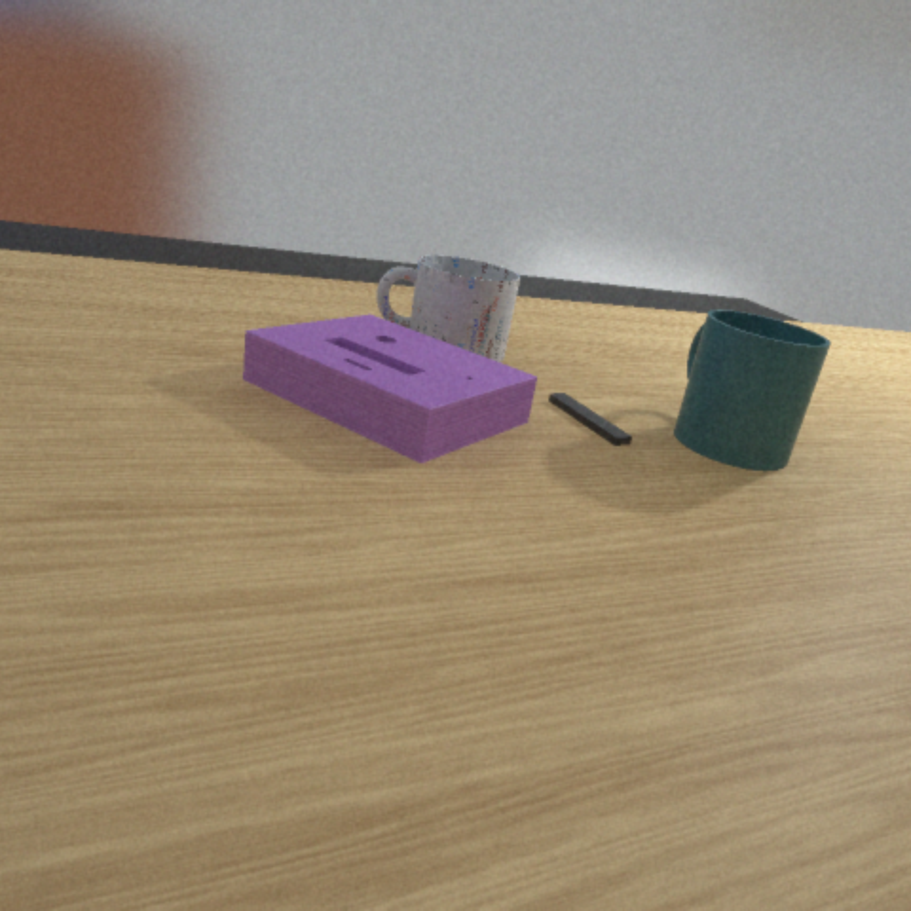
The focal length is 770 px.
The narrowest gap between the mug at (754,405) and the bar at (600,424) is 0.044 meters.
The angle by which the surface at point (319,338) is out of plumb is 89 deg.
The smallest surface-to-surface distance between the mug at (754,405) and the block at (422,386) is 0.108 meters.
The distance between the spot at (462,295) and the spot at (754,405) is 0.232 meters.
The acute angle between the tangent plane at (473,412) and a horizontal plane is 90 deg.
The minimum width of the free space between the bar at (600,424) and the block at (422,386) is 0.041 meters.
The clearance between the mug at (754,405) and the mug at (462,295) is 0.144 meters.
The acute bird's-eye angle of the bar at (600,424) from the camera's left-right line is 62 deg.
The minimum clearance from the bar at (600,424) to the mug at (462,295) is 0.079 meters.
